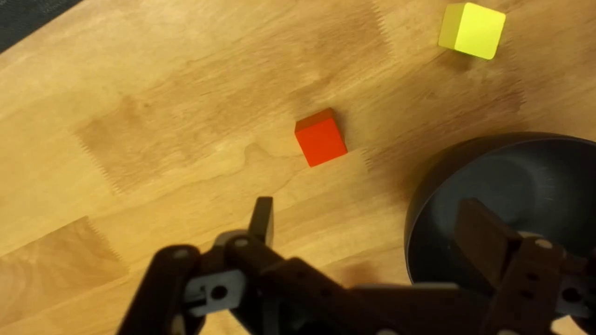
The real-world width of the orange cube is close to 33 millimeters.
Taking depth into account, the bowl located at (x=503, y=176) and the orange cube located at (x=321, y=142) are 167 millimeters apart.
